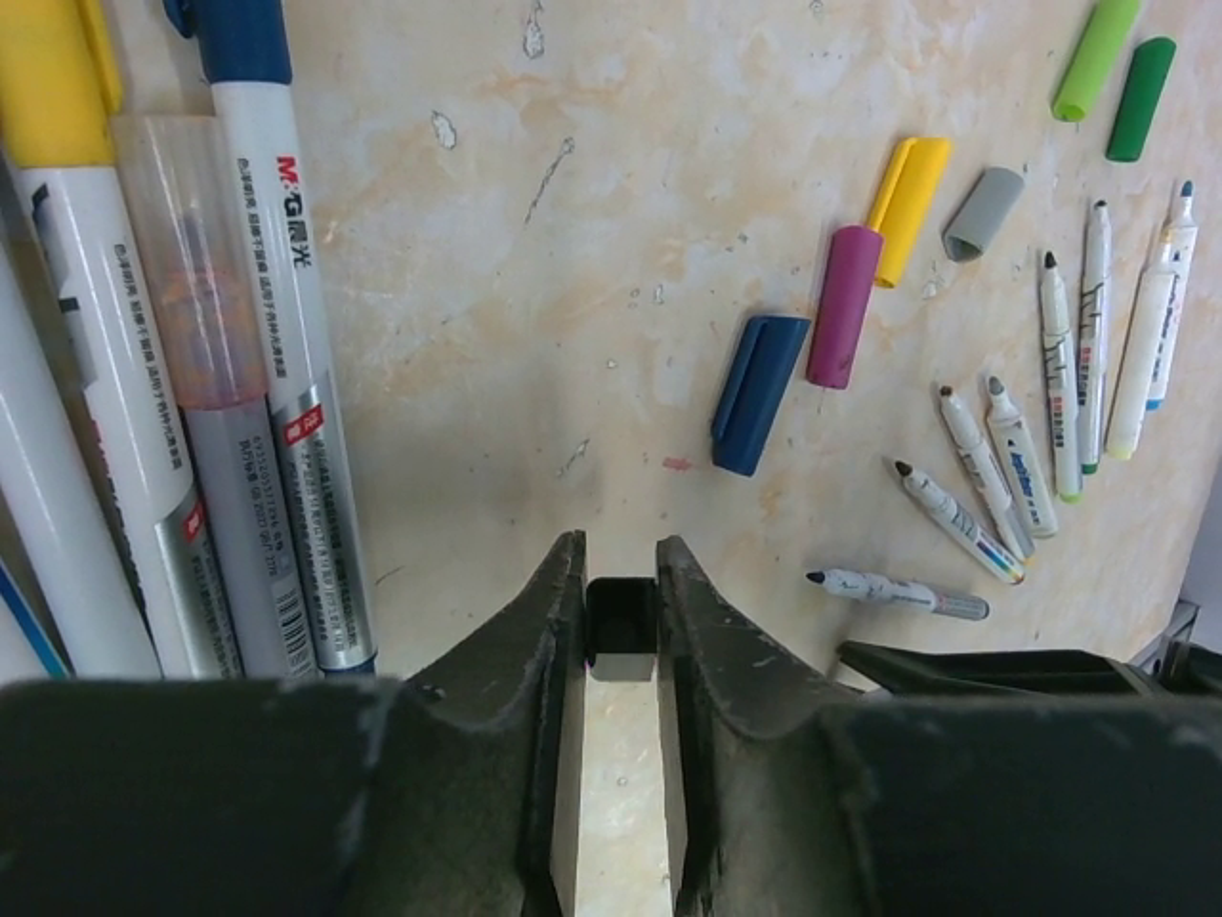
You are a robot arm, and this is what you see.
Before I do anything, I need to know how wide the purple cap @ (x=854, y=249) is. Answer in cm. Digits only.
1.2
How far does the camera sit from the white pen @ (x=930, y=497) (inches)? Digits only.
10.0
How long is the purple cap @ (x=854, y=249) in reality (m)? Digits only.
0.041
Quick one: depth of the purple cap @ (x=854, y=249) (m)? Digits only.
0.191
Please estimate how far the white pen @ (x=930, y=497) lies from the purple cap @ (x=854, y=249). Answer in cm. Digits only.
10.3
